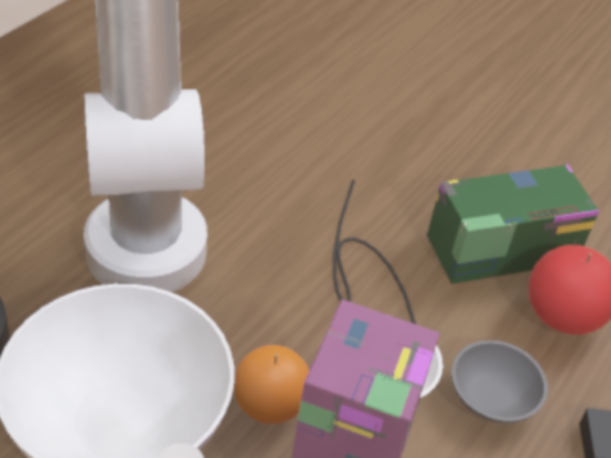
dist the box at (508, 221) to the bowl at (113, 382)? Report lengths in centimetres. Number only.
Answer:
37.0
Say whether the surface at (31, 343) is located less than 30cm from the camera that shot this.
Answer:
No
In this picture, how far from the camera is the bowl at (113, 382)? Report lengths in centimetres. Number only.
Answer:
80.3
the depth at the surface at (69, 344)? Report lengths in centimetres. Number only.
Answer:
79.7
